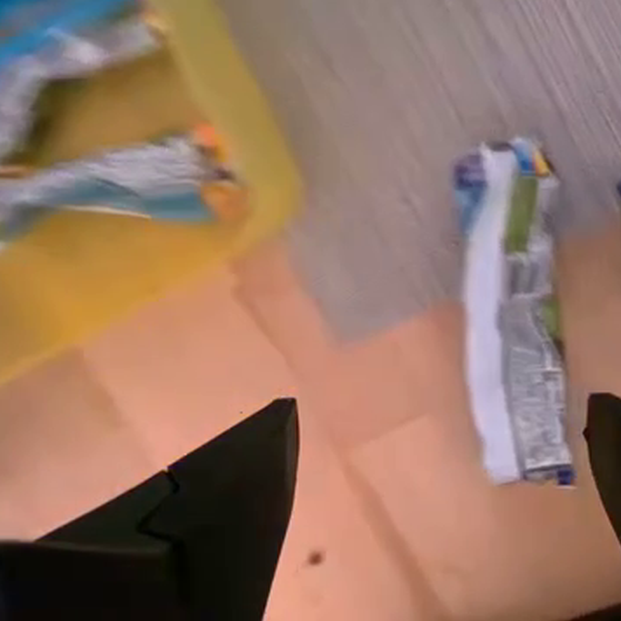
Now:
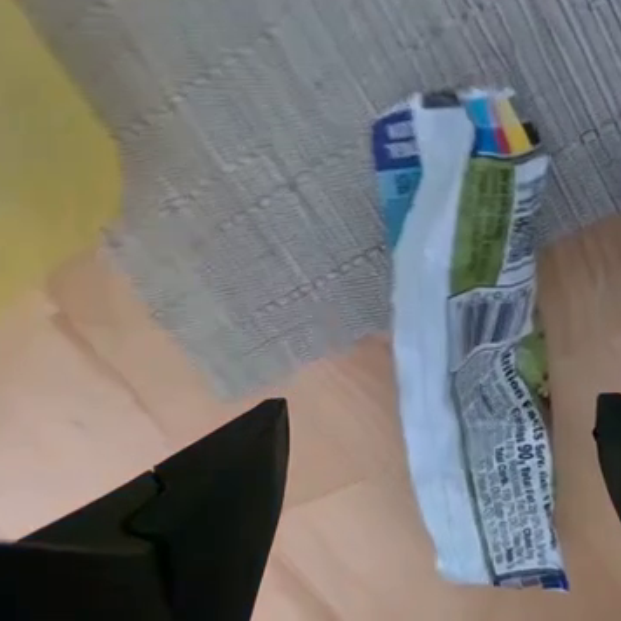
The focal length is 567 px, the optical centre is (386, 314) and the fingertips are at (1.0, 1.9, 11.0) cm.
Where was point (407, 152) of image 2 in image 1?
[477, 177]
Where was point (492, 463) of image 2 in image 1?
[523, 383]
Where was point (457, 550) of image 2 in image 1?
[498, 446]
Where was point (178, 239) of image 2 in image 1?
[326, 232]
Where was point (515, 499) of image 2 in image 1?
[538, 409]
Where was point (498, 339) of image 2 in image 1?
[528, 291]
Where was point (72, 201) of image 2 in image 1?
[264, 208]
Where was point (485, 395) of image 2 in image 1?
[520, 330]
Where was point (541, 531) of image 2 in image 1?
[555, 432]
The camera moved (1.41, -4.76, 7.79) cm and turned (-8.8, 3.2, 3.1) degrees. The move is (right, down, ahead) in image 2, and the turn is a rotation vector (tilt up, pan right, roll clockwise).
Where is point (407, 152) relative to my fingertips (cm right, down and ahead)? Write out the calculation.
Match in image 1: (477, 177)
Lens distortion: small
With the camera's turn undone = (477, 177) rotated by (8.8, -3.2, -3.1) degrees = (438, 78)
Shift in y = 78 - 152 = -74 px
Pixels from centre = 78 - 314 = -236 px
Depth = (focal length × move down - pixels from centre × move ahead) / shift = (567 × (-4.76) - (-236) × 7.79) / (-74) = (-2698.92 - (-1838.44)) / (-74) = -860.48 / (-74) = 11.6 cm
Right of the camera = (x - centre x) × depth / focal length = (407 - 386) × 11.6 / 567 = 0.4 cm
Down from the camera = (y - centre y) × depth / focal length = (152 - 314) × 11.6 / 567 = -3.3 cm
Offset = (right, down, depth) - fingertips = (0.4, -3.3, 11.6) - (1.0, 1.9, 11.0) = (-0.6, -5.2, 0.6) cm
Between the fingers? no
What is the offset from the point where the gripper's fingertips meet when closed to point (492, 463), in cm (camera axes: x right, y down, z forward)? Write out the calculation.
Match in image 1: (523, 383)
Lens distortion: small
With the camera's turn undone = (523, 383) rotated by (8.8, -3.2, -3.1) degrees = (490, 289)
Shift in y = 289 - 463 = -174 px
Pixels from centre = 289 - 314 = -25 px
Depth = (focal length × move down - pixels from centre × move ahead) / shift = (567 × (-4.76) - (-25) × 7.79) / (-174) = (-2698.92 - (-194.75)) / (-174) = -2504.17 / (-174) = 14.4 cm
Right of the camera = (x - centre x) × depth / focal length = (492 - 386) × 14.4 / 567 = 2.7 cm
Down from the camera = (y - centre y) × depth / focal length = (463 - 314) × 14.4 / 567 = 3.8 cm
Offset = (right, down, depth) - fingertips = (2.7, 3.8, 14.4) - (1.0, 1.9, 11.0) = (1.7, 1.9, 3.4) cm
Between the fingers? no
